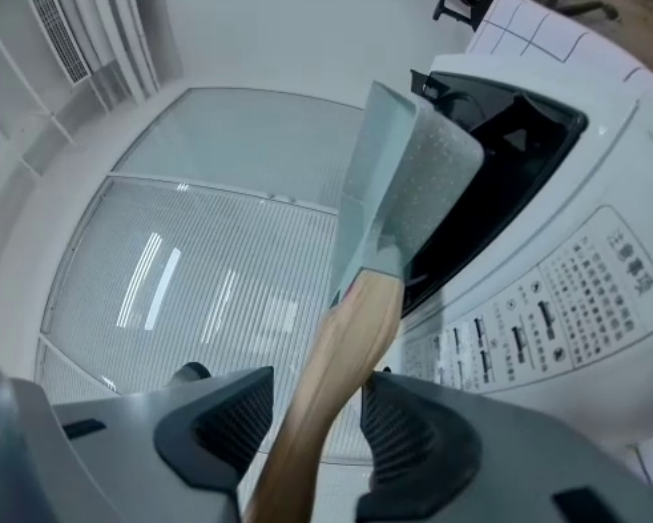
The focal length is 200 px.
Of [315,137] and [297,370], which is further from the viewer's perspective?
[315,137]

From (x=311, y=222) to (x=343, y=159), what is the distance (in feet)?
1.590

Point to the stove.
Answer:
[587,297]

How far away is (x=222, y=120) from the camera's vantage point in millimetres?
1140

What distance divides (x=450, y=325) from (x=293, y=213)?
0.907 metres

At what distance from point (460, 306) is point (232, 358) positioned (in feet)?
2.659

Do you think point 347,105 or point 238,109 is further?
point 347,105

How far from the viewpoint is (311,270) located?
2.776 ft

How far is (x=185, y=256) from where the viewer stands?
31.46 inches

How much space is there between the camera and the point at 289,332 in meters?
0.746

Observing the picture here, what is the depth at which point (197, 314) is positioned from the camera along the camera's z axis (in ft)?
2.361

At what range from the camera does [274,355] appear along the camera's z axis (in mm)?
707

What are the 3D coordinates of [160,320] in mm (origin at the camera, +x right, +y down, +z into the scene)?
(-706, 239, 686)

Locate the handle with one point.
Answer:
[329,391]

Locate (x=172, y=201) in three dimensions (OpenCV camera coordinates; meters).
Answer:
(-0.805, -0.327, 0.890)

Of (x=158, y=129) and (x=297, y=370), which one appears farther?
(x=158, y=129)

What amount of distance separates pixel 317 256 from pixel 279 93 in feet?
4.623

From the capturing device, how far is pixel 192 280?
76.7 centimetres

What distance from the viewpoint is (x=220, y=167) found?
98.4 cm

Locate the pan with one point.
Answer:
(408,173)
